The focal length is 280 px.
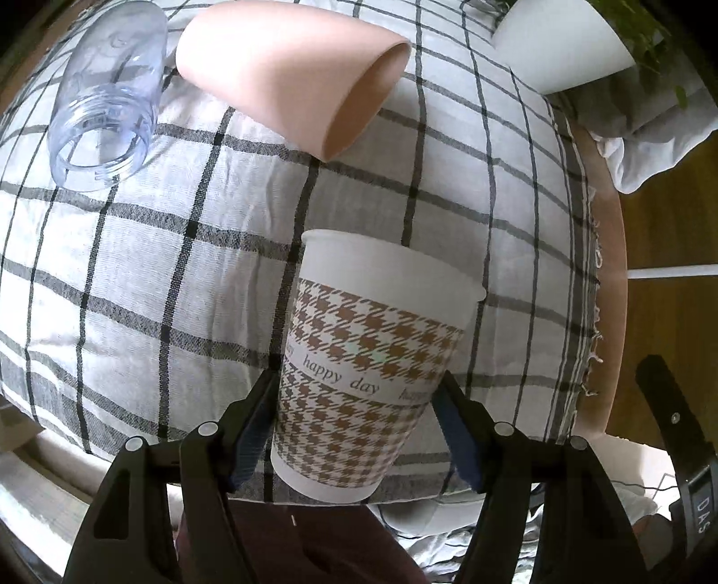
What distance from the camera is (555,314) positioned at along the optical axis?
0.19 m

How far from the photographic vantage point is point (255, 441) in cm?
8.0

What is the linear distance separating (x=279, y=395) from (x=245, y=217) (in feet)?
0.28

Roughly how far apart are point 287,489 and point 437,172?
209mm

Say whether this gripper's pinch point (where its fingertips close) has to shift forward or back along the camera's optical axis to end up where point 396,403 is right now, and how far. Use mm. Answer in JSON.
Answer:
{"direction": "back", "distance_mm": 51}

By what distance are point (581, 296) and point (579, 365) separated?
0.07 metres

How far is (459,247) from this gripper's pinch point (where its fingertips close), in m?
0.10

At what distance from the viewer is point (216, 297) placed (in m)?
0.12

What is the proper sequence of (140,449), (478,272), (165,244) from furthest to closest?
1. (478,272)
2. (165,244)
3. (140,449)

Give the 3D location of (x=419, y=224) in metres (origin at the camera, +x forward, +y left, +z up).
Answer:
(0.149, -0.036, 0.046)

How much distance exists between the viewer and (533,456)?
0.06m

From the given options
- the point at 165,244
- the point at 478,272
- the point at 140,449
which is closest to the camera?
the point at 140,449

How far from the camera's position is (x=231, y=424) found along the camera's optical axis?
7.6 cm

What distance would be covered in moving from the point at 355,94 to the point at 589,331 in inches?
11.54

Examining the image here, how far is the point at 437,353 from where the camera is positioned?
0.264ft

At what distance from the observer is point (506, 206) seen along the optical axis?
171 mm

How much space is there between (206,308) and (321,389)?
7.5 centimetres

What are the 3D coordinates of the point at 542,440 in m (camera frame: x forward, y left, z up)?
(0.191, -0.174, -0.126)

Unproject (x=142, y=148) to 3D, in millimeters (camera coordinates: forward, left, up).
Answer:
(100, 118, 87)

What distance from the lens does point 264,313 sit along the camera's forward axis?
12.6 cm

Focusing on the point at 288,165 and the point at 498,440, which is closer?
the point at 498,440

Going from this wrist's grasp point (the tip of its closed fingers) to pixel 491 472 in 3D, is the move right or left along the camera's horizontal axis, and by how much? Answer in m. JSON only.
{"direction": "right", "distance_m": 0.039}

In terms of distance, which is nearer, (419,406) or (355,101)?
(419,406)

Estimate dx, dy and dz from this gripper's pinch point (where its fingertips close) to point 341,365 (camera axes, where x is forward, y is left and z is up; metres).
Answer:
(-0.053, 0.004, 0.018)

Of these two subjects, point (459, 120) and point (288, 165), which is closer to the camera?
point (288, 165)

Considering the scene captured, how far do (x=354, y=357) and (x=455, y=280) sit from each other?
3.6 cm

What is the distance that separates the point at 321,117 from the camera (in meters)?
0.08
